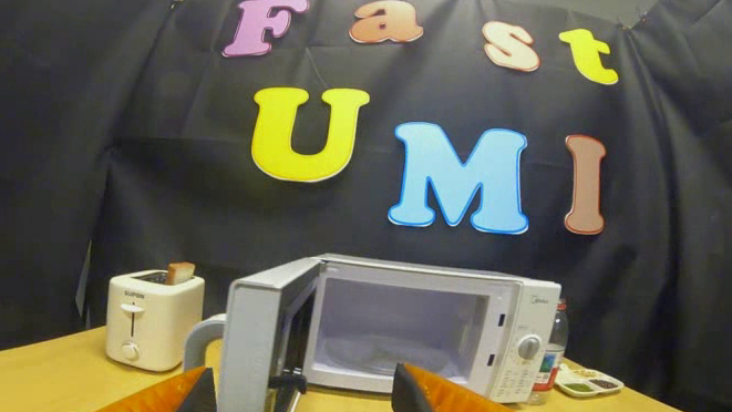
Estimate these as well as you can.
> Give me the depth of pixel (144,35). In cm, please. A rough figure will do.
Approximately 96 cm.
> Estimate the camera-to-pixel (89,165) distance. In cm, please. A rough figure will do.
Approximately 82 cm.
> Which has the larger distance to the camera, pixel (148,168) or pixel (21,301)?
Pixel (148,168).
